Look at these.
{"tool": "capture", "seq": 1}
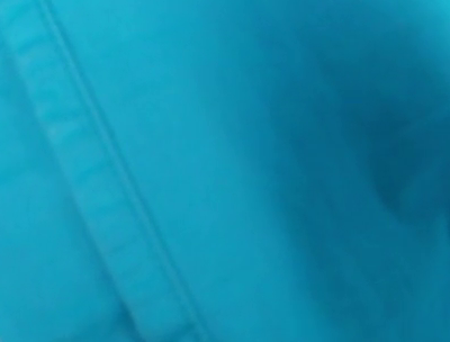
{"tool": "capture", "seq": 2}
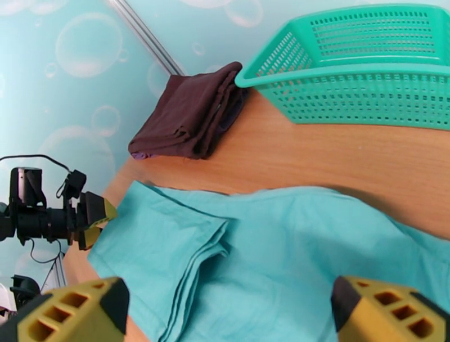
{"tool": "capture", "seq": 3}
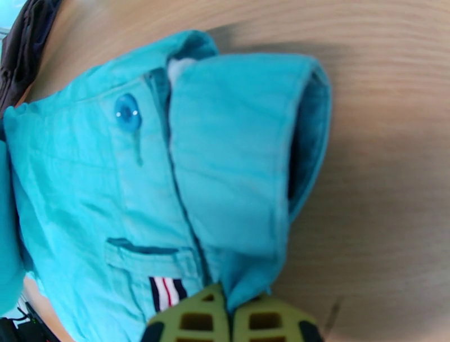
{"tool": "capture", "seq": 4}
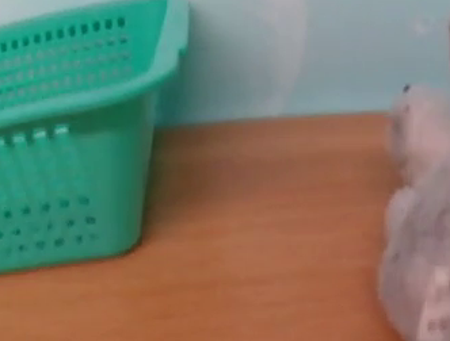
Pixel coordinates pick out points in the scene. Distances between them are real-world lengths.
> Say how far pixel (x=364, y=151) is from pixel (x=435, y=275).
9.3 inches
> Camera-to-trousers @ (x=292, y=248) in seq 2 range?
8.4 inches
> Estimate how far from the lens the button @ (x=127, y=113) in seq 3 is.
4.0 inches
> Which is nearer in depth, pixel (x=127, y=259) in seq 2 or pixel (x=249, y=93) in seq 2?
pixel (x=127, y=259) in seq 2
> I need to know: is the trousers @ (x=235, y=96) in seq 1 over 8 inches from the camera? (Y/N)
N
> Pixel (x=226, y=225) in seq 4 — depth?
13.0 inches
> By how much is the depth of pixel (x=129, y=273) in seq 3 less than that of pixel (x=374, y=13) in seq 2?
6.0 inches
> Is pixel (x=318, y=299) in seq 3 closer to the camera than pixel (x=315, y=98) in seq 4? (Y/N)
Y
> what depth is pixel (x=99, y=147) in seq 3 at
5.0 inches
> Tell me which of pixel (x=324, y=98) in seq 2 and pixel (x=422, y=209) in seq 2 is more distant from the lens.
pixel (x=324, y=98) in seq 2
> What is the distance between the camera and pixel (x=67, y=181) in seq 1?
3.8 inches
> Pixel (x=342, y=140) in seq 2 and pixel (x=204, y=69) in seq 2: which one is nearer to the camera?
pixel (x=342, y=140) in seq 2
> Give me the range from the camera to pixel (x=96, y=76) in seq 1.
3.9 inches
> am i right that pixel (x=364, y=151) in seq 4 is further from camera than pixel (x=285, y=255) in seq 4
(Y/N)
Y
